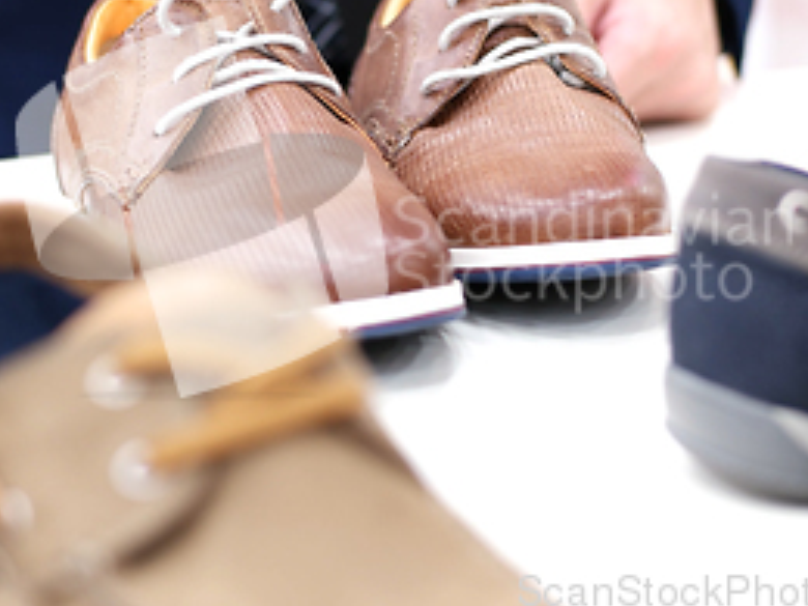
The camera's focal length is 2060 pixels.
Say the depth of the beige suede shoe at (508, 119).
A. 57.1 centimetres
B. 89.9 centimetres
B
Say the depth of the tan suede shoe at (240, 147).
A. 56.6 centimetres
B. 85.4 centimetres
B
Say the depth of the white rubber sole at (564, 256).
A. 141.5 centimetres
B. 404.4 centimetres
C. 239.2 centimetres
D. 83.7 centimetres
D
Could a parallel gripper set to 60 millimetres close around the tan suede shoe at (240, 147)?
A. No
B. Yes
A
